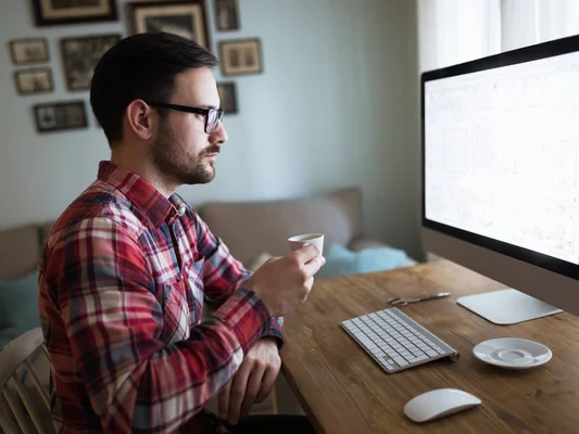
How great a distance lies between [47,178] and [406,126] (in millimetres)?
2124

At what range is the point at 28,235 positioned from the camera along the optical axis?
2.62m

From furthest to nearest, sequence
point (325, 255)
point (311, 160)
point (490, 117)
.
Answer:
point (311, 160), point (325, 255), point (490, 117)

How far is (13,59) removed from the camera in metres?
2.62

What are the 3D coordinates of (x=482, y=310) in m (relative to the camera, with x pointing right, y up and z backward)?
(0.46, -0.22, -1.19)

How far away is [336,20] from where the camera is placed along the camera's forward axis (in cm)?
288

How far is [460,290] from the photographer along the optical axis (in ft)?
4.49

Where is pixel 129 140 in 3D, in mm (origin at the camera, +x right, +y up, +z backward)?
(-349, 167, -1085)

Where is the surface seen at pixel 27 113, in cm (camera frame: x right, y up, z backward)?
(-142, 56, -269)

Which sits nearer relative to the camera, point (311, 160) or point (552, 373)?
point (552, 373)

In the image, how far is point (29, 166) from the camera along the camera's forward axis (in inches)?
108

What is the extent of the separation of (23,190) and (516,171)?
258 cm

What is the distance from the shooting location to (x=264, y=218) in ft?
8.98

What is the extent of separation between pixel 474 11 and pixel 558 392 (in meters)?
1.89

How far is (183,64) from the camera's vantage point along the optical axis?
42.0 inches

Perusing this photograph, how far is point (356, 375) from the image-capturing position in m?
0.95

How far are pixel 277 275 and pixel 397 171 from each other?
2327mm

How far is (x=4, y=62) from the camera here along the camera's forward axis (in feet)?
8.59

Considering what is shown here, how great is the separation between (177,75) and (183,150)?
159 mm

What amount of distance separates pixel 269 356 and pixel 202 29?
7.20ft

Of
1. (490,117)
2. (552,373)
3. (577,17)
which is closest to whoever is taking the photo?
(552,373)

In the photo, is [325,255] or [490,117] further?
[325,255]
